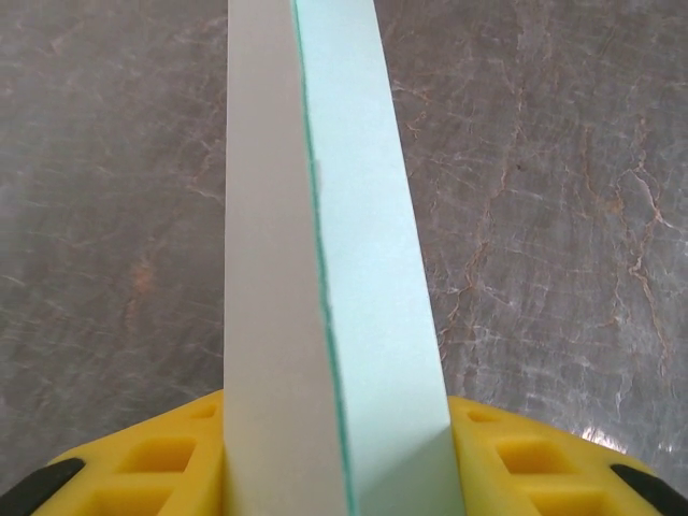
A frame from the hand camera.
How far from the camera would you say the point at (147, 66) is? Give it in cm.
The depth of the point at (147, 66) is 30 centimeters.
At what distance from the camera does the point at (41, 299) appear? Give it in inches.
Along the camera's viewing axis, the point at (41, 299) is 9 inches out.
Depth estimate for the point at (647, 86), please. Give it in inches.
The point at (647, 86) lies at roughly 13 inches from the camera.
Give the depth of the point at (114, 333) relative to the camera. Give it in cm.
Along the camera's viewing axis, the point at (114, 333) is 21 centimeters out.
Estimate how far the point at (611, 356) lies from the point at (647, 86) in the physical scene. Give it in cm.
The actual distance between the point at (647, 86) and the point at (611, 356) is close to 23 centimeters.
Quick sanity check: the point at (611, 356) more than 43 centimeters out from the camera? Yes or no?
No.
